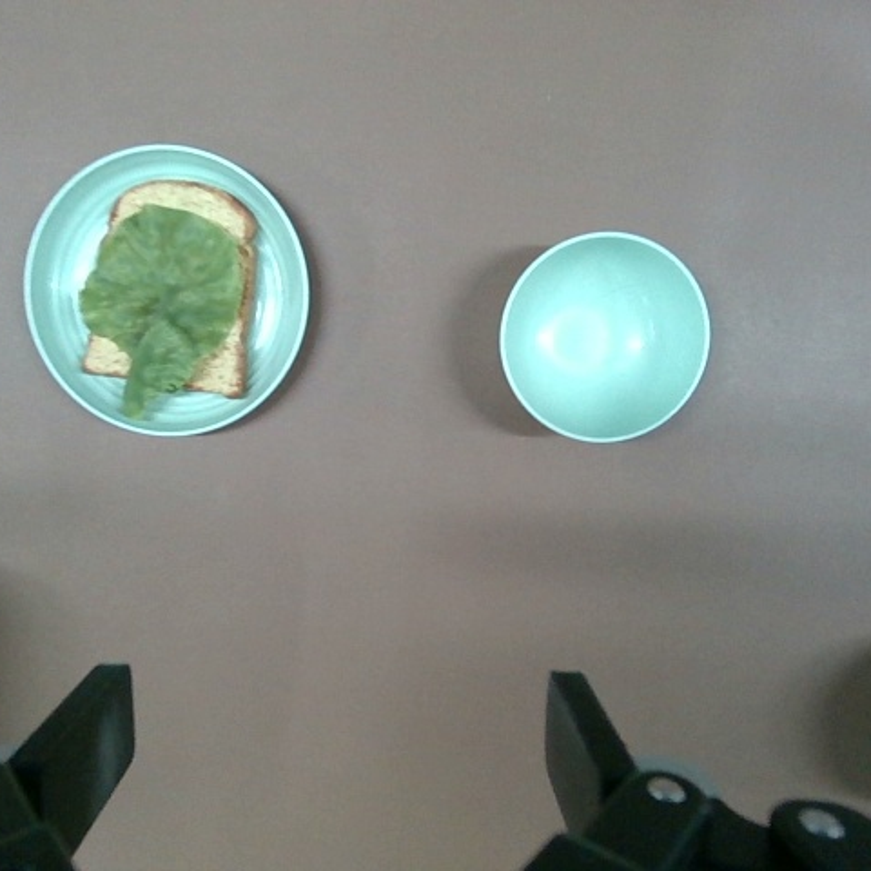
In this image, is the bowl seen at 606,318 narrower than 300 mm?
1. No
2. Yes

2.

